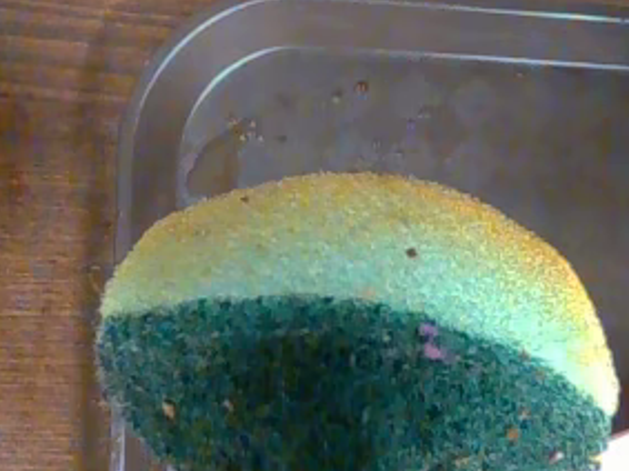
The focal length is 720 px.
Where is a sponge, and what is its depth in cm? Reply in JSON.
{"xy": [356, 356], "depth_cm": 7.2}
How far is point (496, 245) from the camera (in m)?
0.08
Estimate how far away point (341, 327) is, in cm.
7.1
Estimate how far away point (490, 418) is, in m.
0.08
